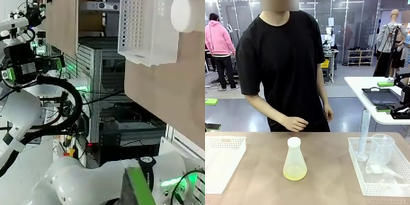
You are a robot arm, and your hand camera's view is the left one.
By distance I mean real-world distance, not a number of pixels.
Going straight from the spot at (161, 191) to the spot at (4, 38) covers 23.9 inches.
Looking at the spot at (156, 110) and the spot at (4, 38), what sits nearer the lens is the spot at (4, 38).
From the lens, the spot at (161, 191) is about 36.3 inches away.
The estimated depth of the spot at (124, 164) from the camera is 36.3 inches.
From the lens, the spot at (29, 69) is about 26.2 inches away.
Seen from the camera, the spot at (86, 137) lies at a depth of 79.4 inches.
